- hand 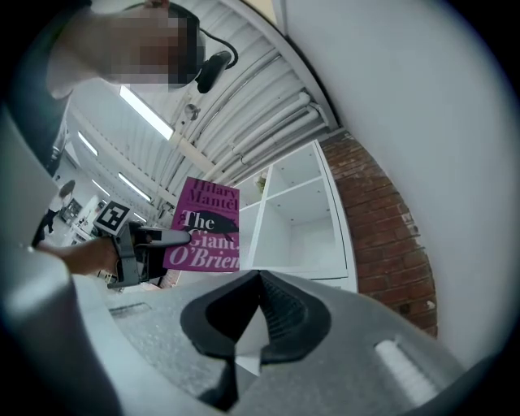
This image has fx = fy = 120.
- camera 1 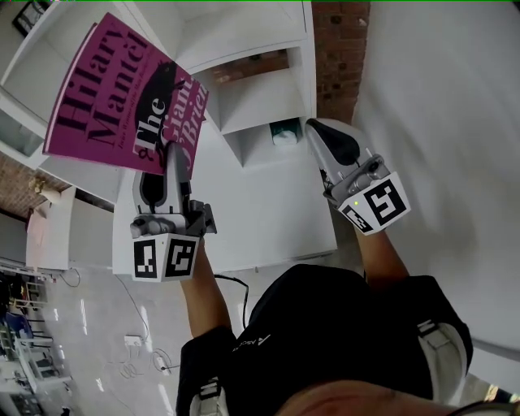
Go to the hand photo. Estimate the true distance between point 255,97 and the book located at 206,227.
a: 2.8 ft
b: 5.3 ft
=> b
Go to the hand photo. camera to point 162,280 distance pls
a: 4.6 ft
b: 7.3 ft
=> b
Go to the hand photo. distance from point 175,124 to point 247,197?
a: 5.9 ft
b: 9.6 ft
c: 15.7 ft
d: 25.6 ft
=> a
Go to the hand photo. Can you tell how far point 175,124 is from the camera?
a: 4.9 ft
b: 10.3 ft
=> a
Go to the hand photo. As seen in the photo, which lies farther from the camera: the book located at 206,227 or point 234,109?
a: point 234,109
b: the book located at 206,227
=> a
